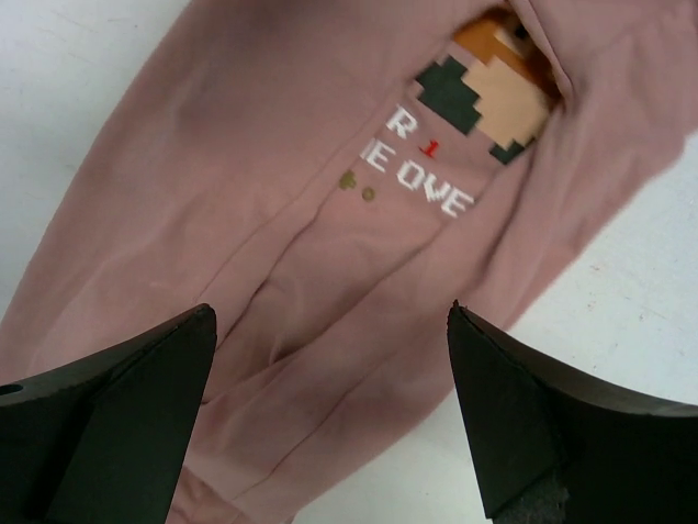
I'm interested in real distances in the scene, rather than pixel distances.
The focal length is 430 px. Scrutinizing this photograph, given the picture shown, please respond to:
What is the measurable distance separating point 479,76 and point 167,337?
0.654 feet

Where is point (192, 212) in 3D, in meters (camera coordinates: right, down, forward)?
(-0.085, -0.027, 0.234)

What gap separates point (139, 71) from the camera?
8.99 inches

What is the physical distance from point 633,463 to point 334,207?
0.623 feet

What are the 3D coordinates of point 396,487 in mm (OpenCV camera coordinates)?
(29, 137, 258)

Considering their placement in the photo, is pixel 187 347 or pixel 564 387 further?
pixel 187 347

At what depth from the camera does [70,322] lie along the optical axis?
242mm

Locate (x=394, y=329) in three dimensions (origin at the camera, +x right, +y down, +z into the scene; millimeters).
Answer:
(25, 36, 232)

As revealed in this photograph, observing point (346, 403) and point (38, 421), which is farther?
point (346, 403)

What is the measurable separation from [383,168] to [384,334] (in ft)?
0.289

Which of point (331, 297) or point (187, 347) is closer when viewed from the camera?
point (187, 347)

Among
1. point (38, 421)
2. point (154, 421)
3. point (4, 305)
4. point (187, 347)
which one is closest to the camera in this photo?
point (38, 421)

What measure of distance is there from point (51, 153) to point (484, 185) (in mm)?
240

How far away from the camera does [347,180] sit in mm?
229

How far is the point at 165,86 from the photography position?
0.748 feet

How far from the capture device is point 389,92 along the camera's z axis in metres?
0.224

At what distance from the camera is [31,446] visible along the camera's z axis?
6.3 centimetres

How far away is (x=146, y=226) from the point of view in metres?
0.236

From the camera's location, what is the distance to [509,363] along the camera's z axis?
94 mm

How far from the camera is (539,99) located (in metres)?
0.225

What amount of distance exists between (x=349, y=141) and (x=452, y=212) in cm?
6.6

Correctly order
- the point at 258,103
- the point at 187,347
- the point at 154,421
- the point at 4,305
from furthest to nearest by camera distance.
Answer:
the point at 4,305 → the point at 258,103 → the point at 187,347 → the point at 154,421

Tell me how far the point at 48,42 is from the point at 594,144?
29.8 centimetres
